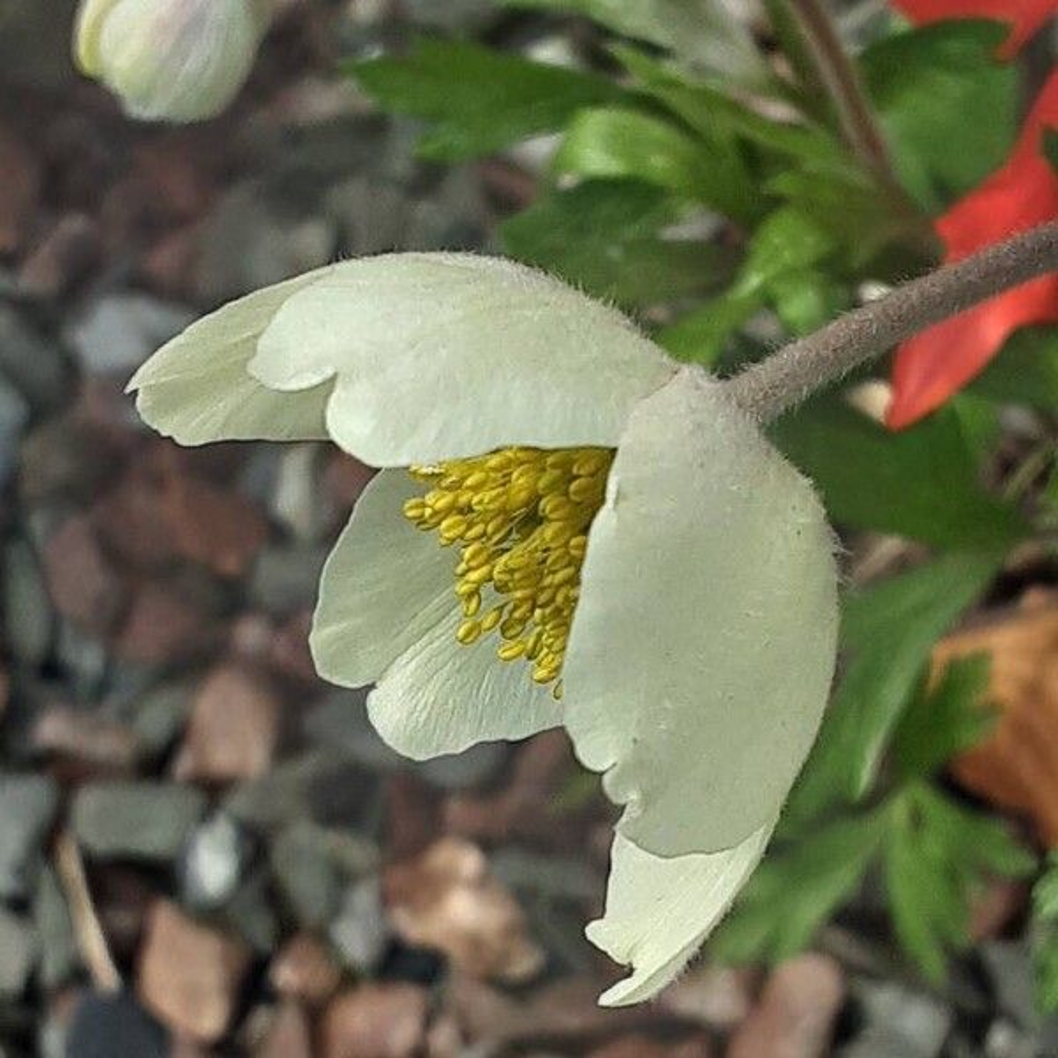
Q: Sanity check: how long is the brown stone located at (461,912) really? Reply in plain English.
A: It measures roughly 1.8 cm.
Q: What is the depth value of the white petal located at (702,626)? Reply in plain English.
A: 16.8 cm or so.
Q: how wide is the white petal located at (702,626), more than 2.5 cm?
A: no
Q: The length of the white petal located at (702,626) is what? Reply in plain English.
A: I make the white petal located at (702,626) about 2.7 cm.
